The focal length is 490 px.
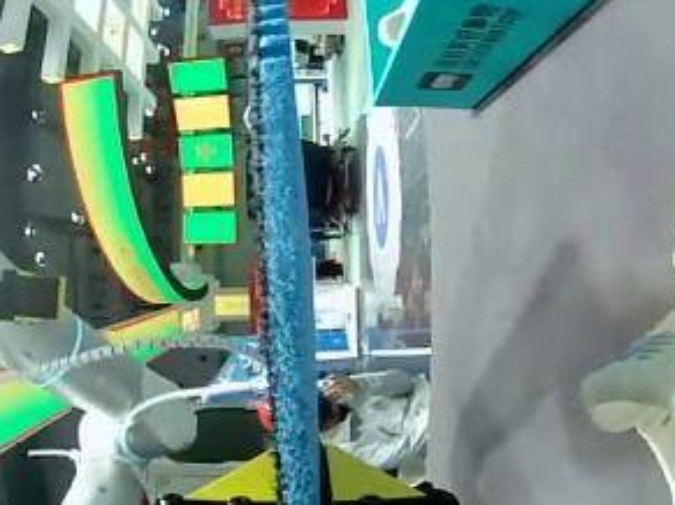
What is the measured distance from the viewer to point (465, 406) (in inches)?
27.28

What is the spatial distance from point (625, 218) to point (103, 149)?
8094 millimetres

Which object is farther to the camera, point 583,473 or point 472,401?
point 472,401

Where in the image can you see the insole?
(288, 179)

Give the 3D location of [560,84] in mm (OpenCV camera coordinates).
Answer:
(204, -153, 398)

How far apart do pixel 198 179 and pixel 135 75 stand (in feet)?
8.051

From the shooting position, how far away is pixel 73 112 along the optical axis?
6.960m

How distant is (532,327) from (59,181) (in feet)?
27.203

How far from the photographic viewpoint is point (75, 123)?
7023 millimetres

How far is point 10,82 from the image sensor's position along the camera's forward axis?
575.8 cm

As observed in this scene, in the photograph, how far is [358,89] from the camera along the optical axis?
6626 millimetres

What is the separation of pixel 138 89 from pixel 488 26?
29.406 feet

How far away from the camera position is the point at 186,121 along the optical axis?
308.57 inches

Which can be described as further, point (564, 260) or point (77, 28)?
point (77, 28)

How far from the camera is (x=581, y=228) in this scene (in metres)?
0.384

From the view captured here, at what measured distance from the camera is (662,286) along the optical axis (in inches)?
10.81

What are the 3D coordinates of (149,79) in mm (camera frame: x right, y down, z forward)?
(-3337, -3154, 8046)

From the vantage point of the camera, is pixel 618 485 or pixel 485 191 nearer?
pixel 618 485
